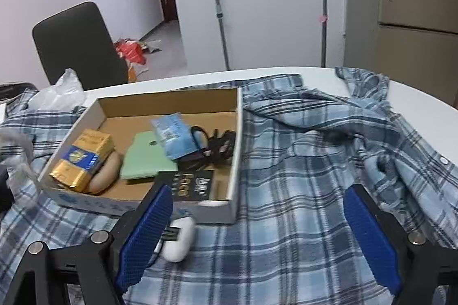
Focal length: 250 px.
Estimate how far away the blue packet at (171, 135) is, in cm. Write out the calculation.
Real size ≈ 3.8 cm
Edges: (159, 141), (190, 128)
Size in pixels = √((190 − 159)² + (141 − 128)²) = 34 px
Depth = focal length × real size / size in pixels = 250 × 3.8 / 34 = 27.9 cm
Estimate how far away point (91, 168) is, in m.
0.240
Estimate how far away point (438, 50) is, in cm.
84.2
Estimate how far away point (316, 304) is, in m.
0.153
